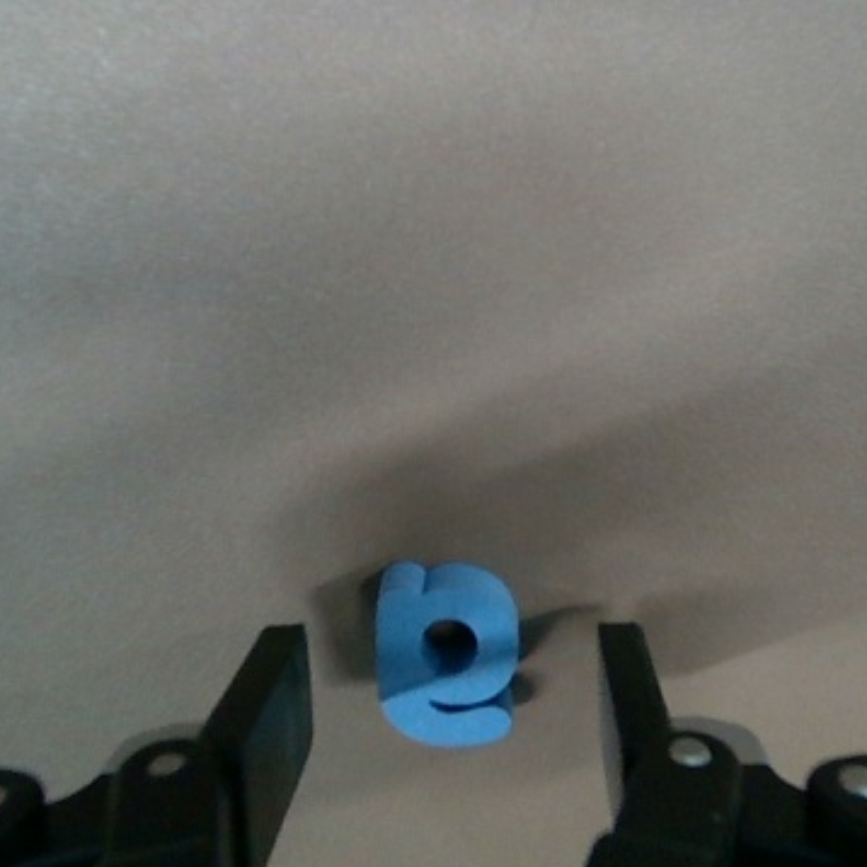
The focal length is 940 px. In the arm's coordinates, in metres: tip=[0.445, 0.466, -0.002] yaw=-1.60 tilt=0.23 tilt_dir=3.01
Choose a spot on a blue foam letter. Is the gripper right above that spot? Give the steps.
Blue foam letter: pixel (446, 621)
Spot straight below the gripper: (452, 664)
Error right in the image ≈ -0.001 m
Error up in the image ≈ 0.010 m
Image right, in the arm's axes = (cos(yaw), sin(yaw)) = (cos(-1.60), sin(-1.60)) = (-0.029, -1.000)
Image up, in the arm's axes = (-sin(yaw), cos(yaw)) = (1.000, -0.029)
Move = error right × image right + error up × image up = -0.001 × (-0.029, -1.000) + 0.010 × (1.000, -0.029) = (0.010, 0.001) m
New position = tip + move = (0.445, 0.466) + (0.010, 0.001) = (0.455, 0.467) m
Distance to move = √(0.010² + 0.001²) = 0.010 m
Lined up (within 0.02 m)? 0.010 < 0.02, so yes
